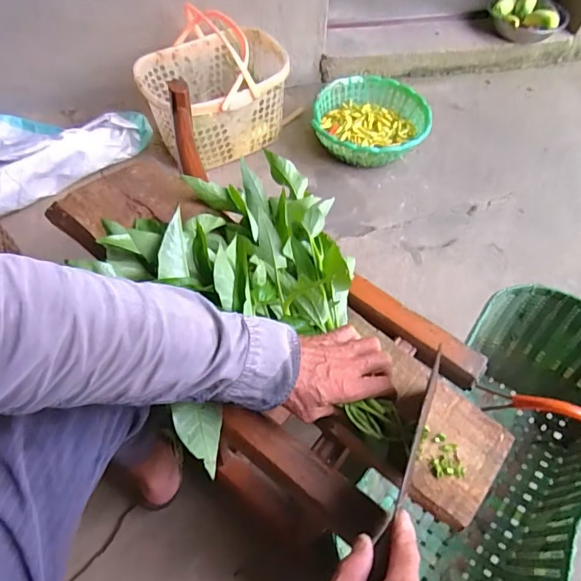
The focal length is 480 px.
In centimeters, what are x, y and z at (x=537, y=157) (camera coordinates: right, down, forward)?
(74.3, -39.9, 144.2)

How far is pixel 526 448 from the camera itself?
2.876ft

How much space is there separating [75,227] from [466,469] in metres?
0.570

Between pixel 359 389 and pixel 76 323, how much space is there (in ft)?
0.962

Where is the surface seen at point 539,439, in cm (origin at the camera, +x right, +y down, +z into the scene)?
(45.8, 27.4, 88.3)

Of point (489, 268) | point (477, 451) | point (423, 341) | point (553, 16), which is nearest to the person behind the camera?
point (477, 451)

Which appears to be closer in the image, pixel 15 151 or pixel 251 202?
pixel 251 202

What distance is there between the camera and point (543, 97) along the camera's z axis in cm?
168.6

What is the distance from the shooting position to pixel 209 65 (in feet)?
4.678

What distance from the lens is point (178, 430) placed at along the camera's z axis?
505 millimetres

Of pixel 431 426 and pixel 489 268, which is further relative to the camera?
pixel 489 268

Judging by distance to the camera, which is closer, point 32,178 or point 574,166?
point 32,178

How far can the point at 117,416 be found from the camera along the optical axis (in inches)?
18.64

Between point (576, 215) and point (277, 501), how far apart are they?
3.587 feet

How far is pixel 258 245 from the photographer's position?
1.999 feet

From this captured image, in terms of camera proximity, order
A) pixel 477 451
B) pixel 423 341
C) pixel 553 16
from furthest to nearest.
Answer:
pixel 553 16 > pixel 423 341 > pixel 477 451

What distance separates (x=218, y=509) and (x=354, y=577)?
53.9 cm

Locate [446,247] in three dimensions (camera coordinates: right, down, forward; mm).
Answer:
(396, -110, 1218)

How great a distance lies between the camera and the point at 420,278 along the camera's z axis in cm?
114.1

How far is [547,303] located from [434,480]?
1.602 ft

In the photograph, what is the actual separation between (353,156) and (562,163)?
25.41 inches

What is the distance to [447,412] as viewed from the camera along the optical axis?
555 mm

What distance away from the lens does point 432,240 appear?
1.227 meters
